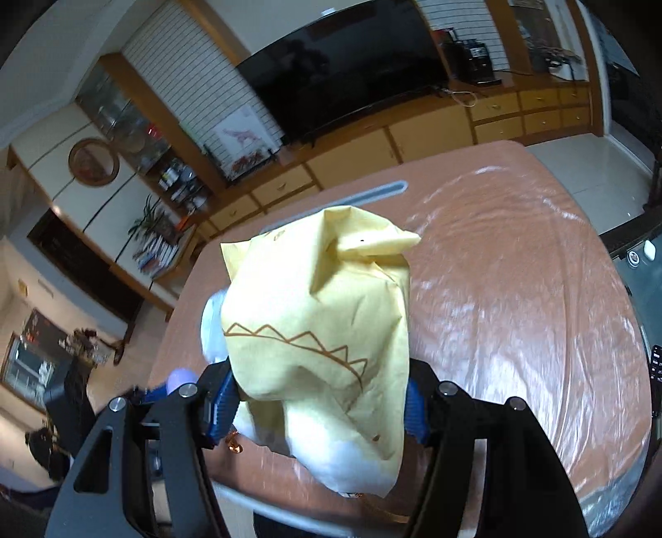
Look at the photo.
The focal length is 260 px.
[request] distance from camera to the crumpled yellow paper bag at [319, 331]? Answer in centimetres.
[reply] 8.1
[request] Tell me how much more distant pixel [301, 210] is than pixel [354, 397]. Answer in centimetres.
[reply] 32.1
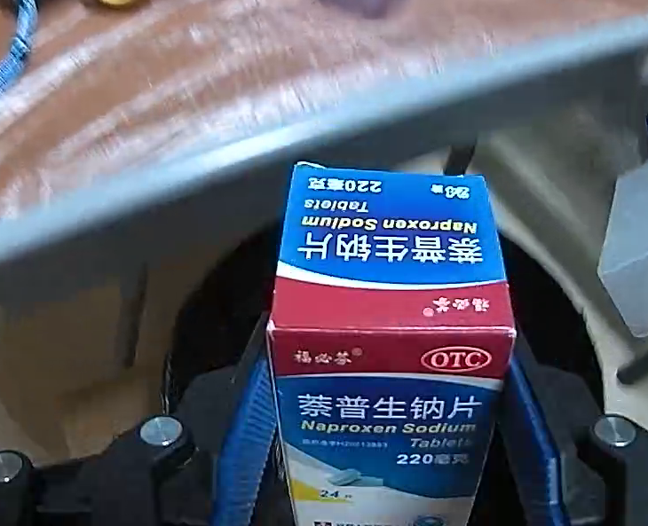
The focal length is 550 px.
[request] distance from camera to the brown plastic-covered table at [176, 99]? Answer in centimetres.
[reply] 17.4
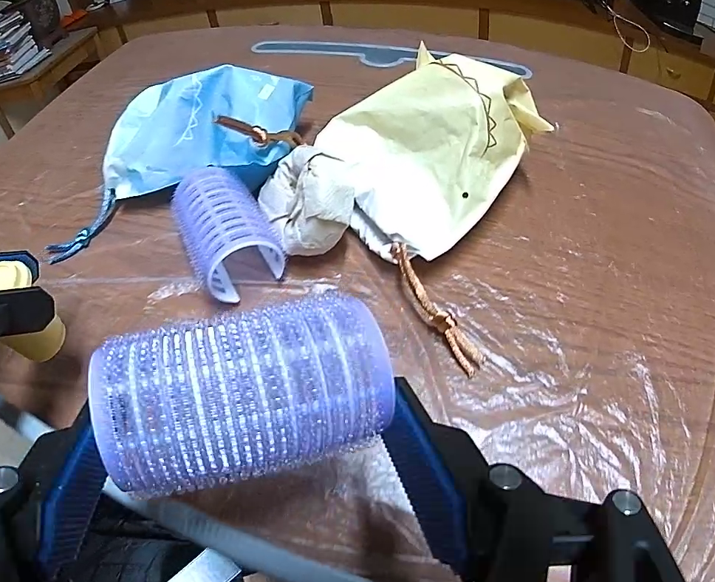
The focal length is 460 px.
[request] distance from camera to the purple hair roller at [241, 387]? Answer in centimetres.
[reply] 9.7
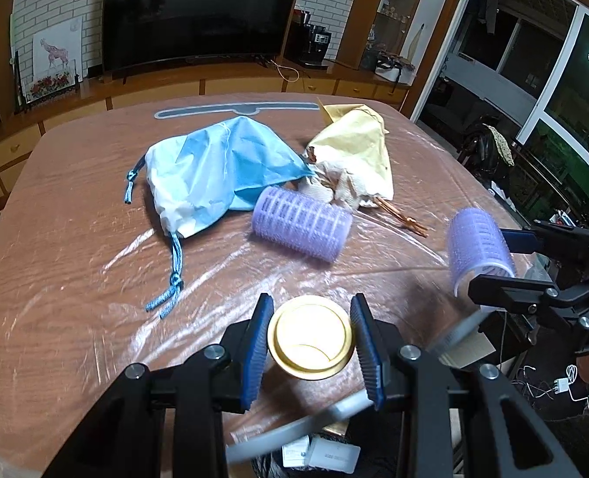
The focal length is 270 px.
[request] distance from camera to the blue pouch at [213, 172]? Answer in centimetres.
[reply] 17.9
